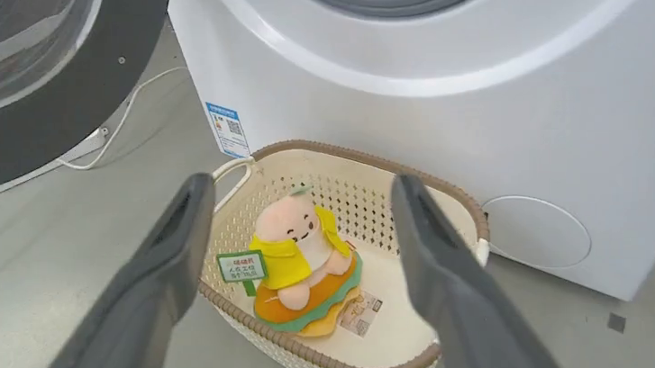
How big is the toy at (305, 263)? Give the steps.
Real size ≈ 16.6 cm
Opposite edges: (300, 190), (311, 334)
Size in pixels = √((311 - 300)² + (334 - 190)²) = 144 px
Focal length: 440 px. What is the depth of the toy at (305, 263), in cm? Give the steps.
Depth = focal length × real size / size in pixels = 440 × 16.6 / 144 = 50.7 cm
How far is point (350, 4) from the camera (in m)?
0.45
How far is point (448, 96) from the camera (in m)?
0.43
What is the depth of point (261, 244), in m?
0.47
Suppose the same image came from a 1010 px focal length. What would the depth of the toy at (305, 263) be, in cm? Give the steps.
Depth = focal length × real size / size in pixels = 1010 × 16.6 / 144 = 116.4 cm
